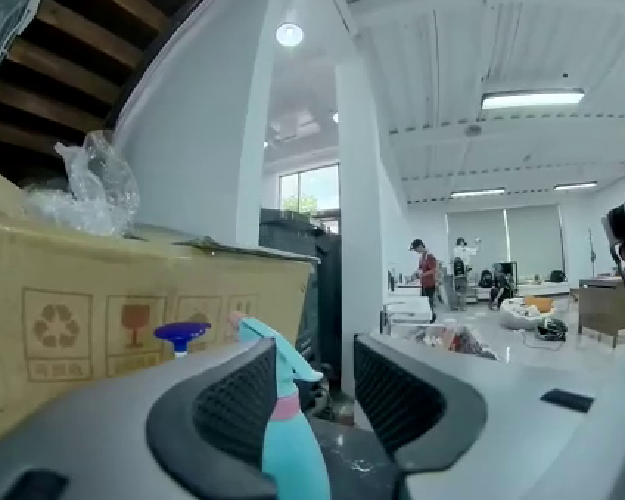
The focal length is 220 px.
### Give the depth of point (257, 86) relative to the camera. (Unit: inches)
That's 24.6 in.

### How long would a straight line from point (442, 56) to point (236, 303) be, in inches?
Around 98.7 in.

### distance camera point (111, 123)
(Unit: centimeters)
Somewhere near 108.4 cm.

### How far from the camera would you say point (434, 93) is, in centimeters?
About 191.9 cm from the camera.

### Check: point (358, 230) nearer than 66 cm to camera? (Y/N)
N

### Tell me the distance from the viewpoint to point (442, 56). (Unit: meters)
I'd say 1.429 m.

